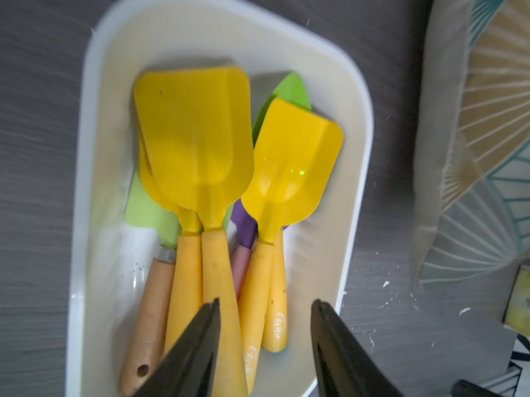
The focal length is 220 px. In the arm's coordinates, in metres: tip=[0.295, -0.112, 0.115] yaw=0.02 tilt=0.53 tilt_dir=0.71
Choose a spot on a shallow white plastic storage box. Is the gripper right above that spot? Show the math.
Shallow white plastic storage box: at (108, 291)
Going straight down, the gripper lands at: (226, 264)
Gap right in the image ≈ -0.072 m
Gap up in the image ≈ -0.021 m
Image right, in the arm's axes = (cos(yaw), sin(yaw)) = (cos(0.02), sin(0.02)) = (1.000, 0.020)
Image up, in the arm's axes = (-sin(yaw), cos(yaw)) = (-0.020, 1.000)
Move = gap right * image right + gap up * image up = -0.072 * (1.000, 0.020) + (-0.021) * (-0.020, 1.000) = (-0.072, -0.022) m
Target = tip + move = (0.295, -0.112) + (-0.072, -0.022) = (0.223, -0.134) m
Distance to move = sqrt((-0.072)^2 + (-0.022)^2) = 0.075 m
Lined up (within 0.02 m)? 0.075 >= 0.02, so no
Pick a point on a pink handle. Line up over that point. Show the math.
Pink handle: at (241, 257)
Going straight down, the gripper lands at: (226, 264)
Gap right in the image ≈ 0.018 m
Gap up in the image ≈ -0.008 m, ignoring height (the point only appears above the landing spot because of the viewpoint)
Image right, in the arm's axes = (cos(yaw), sin(yaw)) = (cos(0.02), sin(0.02)) = (1.000, 0.020)
Image up, in the arm's axes = (-sin(yaw), cos(yaw)) = (-0.020, 1.000)
Move = gap right * image right + gap up * image up = 0.018 * (1.000, 0.020) + (-0.008) * (-0.020, 1.000) = (0.018, -0.008) m
Target = tip + move = (0.295, -0.112) + (0.018, -0.008) = (0.313, -0.120) m
Distance to move = sqrt(0.018^2 + (-0.008)^2) = 0.01970 m
Lined up to begin with (within 0.02 m)? 0.01970 < 0.02, so yes
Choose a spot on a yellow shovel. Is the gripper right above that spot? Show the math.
Yellow shovel: at (298, 144)
Going straight down, the gripper lands at: (226, 264)
Gap right in the image ≈ 0.059 m
Gap up in the image ≈ 0.073 m
Image right, in the arm's axes = (cos(yaw), sin(yaw)) = (cos(0.02), sin(0.02)) = (1.000, 0.020)
Image up, in the arm's axes = (-sin(yaw), cos(yaw)) = (-0.020, 1.000)
Move = gap right * image right + gap up * image up = 0.059 * (1.000, 0.020) + 0.073 * (-0.020, 1.000) = (0.058, 0.074) m
Target = tip + move = (0.295, -0.112) + (0.058, 0.074) = (0.353, -0.038) m
Distance to move = sqrt(0.058^2 + 0.074^2) = 0.094 m
Lined up (within 0.02 m)? 0.094 >= 0.02, so no
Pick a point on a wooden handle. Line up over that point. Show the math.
Wooden handle: at (144, 353)
Going straight down, the gripper lands at: (226, 264)
Gap right in the image ≈ -0.052 m
Gap up in the image ≈ -0.055 m
Image right, in the arm's axes = (cos(yaw), sin(yaw)) = (cos(0.02), sin(0.02)) = (1.000, 0.020)
Image up, in the arm's axes = (-sin(yaw), cos(yaw)) = (-0.020, 1.000)
Move = gap right * image right + gap up * image up = -0.052 * (1.000, 0.020) + (-0.055) * (-0.020, 1.000) = (-0.051, -0.056) m
Target = tip + move = (0.295, -0.112) + (-0.051, -0.056) = (0.244, -0.168) m
Distance to move = sqrt((-0.051)^2 + (-0.056)^2) = 0.076 m
Lined up to begin with (within 0.02 m)? 0.076 >= 0.02, so no
